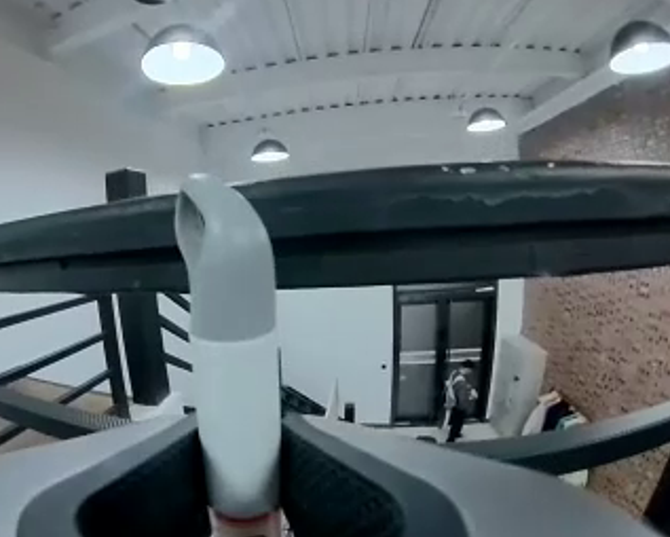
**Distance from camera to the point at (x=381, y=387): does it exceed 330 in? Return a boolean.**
false

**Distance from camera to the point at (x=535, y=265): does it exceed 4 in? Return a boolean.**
true

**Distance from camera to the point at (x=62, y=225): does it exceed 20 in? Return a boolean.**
false

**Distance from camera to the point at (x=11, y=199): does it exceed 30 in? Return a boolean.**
true

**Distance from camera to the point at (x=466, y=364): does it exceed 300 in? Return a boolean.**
false

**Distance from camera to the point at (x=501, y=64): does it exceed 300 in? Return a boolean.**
false

